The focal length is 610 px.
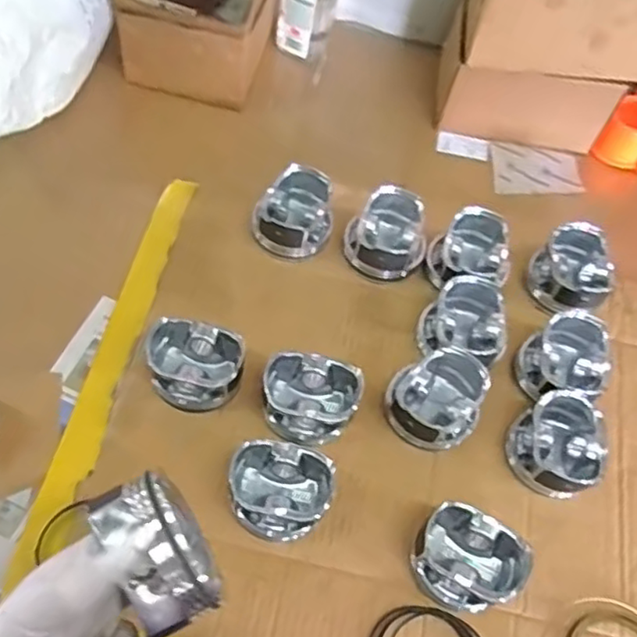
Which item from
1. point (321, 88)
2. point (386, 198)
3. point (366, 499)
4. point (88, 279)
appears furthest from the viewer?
point (321, 88)

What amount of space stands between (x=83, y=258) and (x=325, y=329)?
1.099 ft

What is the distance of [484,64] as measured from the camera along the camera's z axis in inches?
29.26

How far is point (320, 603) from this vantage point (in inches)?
18.33

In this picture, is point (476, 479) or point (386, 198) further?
point (386, 198)

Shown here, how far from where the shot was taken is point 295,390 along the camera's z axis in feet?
1.880

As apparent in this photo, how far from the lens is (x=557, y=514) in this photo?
1.807 ft

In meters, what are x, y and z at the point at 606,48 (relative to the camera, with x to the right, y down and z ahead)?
(0.281, -0.255, 0.714)

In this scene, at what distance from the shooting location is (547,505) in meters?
0.555

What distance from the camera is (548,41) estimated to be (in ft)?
2.350

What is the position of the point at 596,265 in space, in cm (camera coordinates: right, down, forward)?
(27.5, -4.3, 67.4)

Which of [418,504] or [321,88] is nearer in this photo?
[418,504]

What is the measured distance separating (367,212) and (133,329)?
0.270 m

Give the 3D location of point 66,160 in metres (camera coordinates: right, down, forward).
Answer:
(-0.302, -0.178, 0.749)

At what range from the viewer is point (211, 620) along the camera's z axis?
1.467 feet

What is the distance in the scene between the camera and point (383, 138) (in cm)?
92.9

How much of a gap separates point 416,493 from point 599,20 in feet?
1.638

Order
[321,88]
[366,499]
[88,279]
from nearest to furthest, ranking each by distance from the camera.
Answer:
1. [366,499]
2. [88,279]
3. [321,88]

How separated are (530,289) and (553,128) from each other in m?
0.217

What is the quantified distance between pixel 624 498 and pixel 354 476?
249 millimetres

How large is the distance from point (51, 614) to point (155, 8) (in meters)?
0.643

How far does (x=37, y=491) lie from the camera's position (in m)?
0.496

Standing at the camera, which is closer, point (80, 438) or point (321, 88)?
point (80, 438)
